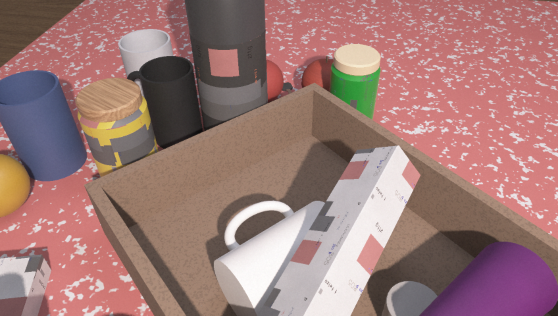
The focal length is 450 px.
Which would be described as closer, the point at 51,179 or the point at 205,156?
the point at 205,156

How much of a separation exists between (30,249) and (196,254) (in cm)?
17.8

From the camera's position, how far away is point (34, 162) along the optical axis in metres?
0.530

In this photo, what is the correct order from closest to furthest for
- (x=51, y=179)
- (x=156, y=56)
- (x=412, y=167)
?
(x=412, y=167)
(x=51, y=179)
(x=156, y=56)

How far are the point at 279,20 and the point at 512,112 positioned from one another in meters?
0.461

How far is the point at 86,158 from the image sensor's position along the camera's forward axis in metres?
0.582

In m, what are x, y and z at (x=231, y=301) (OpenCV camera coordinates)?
(-0.043, 0.130, 0.406)

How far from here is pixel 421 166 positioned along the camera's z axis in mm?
464

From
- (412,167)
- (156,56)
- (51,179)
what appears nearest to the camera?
(412,167)

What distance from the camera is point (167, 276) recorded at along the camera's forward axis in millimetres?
445

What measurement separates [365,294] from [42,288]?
0.311 m

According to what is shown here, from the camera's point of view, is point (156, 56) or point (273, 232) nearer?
point (273, 232)

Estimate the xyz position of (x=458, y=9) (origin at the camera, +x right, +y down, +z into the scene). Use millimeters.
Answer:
(367, -304, 916)

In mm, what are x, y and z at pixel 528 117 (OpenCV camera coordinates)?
(356, -58, 640)

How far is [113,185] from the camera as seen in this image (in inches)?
17.62

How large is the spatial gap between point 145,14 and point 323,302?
77.6 cm

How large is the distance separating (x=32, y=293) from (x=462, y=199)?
0.416 m

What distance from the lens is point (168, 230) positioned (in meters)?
0.489

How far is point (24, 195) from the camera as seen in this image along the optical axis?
49.9cm

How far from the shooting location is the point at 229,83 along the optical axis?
20.35 inches

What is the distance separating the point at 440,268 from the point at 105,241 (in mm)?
351

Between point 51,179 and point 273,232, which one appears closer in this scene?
point 273,232

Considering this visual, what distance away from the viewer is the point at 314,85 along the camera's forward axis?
570mm
